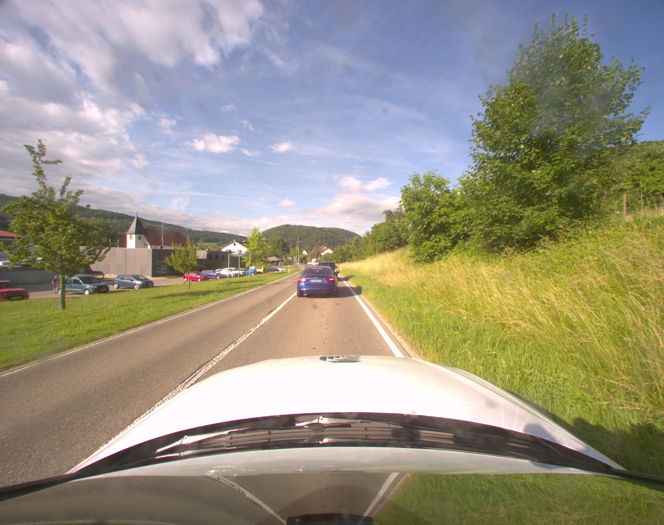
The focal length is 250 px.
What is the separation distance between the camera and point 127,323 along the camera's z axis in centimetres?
661

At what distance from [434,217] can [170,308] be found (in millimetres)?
13915

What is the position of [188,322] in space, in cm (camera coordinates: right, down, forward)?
(-393, 161, 660)

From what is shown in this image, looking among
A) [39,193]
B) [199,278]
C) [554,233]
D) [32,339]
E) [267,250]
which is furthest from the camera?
[267,250]

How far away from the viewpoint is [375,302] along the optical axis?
8.81 m

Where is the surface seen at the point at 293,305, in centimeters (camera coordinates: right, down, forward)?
(-157, 159, 899)

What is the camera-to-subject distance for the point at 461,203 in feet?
56.4

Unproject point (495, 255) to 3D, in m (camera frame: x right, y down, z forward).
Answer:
(6.34, -0.23, 9.93)

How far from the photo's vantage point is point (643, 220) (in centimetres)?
640

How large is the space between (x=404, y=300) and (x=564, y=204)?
6.44 meters

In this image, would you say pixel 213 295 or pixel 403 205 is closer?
pixel 213 295

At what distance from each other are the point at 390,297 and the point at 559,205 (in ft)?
21.3

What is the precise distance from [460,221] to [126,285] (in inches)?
1309

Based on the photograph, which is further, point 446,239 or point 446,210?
point 446,239

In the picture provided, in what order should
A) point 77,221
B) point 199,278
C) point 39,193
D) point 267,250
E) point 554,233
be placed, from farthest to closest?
point 267,250
point 199,278
point 77,221
point 39,193
point 554,233

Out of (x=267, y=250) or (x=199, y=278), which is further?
(x=267, y=250)

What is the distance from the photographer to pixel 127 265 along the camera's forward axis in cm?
4393

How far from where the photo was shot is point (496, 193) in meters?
9.77

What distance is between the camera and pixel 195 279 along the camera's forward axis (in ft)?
122

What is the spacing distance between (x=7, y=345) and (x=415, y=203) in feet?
52.6

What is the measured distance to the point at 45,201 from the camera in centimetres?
1032

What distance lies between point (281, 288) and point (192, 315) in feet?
25.4

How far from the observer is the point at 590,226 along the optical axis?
312 inches
